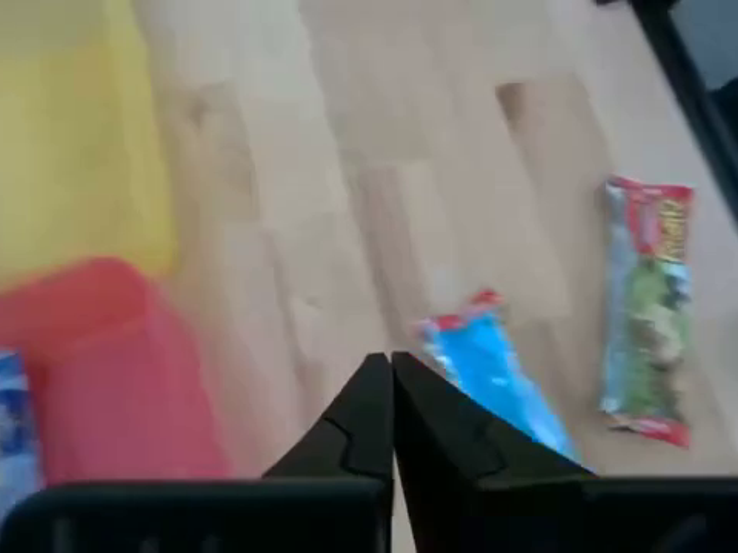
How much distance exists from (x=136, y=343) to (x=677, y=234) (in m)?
0.26

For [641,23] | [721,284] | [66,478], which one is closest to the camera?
[66,478]

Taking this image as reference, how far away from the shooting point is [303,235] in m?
0.24

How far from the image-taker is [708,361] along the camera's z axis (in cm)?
22.8

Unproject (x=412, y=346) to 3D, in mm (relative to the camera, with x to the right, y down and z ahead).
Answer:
(19, 32, 229)

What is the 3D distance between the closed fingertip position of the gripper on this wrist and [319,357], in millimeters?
121

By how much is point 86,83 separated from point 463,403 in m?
0.28

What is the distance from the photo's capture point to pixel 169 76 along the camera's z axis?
0.27 metres

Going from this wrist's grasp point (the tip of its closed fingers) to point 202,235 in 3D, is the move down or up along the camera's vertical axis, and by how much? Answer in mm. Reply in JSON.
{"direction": "up", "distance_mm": 40}

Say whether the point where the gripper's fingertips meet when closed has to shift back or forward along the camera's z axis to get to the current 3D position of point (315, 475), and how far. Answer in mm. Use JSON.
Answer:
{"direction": "back", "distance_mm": 52}

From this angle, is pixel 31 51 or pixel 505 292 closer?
pixel 505 292

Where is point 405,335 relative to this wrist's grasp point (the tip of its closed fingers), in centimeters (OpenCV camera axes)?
(1.3, 0.7, 12.0)

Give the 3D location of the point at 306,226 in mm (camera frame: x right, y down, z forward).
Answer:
(-31, -24, 243)

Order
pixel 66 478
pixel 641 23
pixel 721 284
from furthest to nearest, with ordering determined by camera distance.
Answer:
pixel 641 23, pixel 721 284, pixel 66 478

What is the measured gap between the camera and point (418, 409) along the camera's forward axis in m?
0.08

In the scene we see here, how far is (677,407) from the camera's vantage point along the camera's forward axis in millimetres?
218

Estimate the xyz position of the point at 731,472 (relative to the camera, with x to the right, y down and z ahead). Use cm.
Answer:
(15.2, 8.3, 21.7)

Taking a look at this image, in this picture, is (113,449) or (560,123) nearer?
(113,449)

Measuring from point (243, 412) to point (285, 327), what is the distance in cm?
4.2

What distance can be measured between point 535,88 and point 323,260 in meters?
0.14

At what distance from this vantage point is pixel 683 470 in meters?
0.22

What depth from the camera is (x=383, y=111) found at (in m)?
0.26

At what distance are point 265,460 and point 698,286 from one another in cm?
21.3

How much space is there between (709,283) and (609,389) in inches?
2.77

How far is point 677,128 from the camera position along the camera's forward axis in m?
0.26

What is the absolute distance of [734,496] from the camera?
0.119ft

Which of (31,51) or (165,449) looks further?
(31,51)
